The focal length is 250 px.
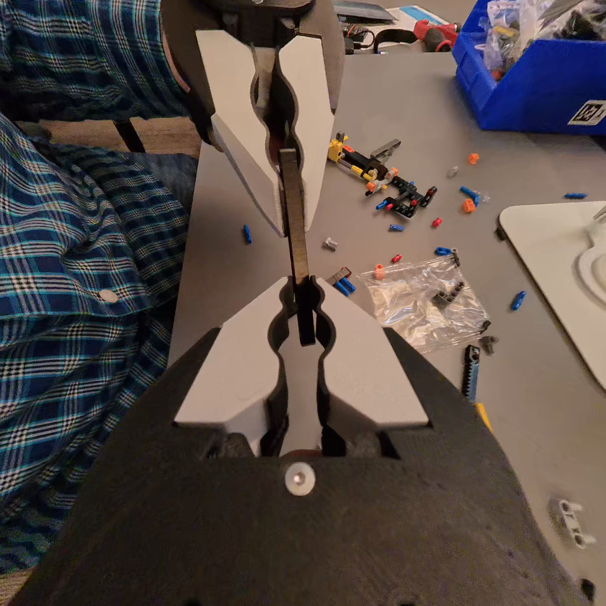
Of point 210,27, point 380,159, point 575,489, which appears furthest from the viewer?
point 380,159

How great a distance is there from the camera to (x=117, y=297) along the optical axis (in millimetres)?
166

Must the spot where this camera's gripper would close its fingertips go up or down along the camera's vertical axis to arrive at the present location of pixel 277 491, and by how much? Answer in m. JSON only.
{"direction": "down", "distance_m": 0.050}

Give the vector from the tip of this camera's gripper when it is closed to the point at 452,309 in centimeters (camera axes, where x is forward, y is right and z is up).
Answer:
(8.8, 14.1, -2.1)

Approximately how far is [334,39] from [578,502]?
12.91 inches

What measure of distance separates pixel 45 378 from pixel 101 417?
8.9 cm

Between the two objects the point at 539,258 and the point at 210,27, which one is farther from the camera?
the point at 539,258

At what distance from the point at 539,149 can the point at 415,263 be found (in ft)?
0.996

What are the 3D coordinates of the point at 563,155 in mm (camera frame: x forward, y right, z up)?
(359, 368, 209)

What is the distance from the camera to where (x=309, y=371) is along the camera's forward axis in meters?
0.212

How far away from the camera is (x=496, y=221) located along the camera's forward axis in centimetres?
29.7

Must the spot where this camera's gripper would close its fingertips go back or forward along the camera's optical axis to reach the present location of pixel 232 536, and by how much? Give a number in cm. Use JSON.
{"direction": "back", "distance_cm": 11.0}

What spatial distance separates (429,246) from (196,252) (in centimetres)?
25.1

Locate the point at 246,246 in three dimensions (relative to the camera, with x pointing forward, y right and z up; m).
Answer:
(0.274, -0.060, 0.060)

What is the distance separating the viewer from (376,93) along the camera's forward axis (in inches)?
17.19

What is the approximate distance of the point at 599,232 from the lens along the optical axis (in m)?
0.279

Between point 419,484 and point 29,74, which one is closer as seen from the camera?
point 419,484

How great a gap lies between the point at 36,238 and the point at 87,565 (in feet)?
0.502

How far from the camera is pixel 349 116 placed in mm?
400

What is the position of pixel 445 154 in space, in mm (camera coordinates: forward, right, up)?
(357, 200, 209)

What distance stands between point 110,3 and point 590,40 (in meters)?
0.492

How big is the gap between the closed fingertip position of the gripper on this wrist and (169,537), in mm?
125

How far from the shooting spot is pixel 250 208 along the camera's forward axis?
0.990 feet

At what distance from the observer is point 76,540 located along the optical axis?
1.75 inches

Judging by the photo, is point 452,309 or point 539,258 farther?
point 539,258

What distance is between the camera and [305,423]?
193mm

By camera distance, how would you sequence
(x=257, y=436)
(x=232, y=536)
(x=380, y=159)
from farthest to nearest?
1. (x=380, y=159)
2. (x=257, y=436)
3. (x=232, y=536)
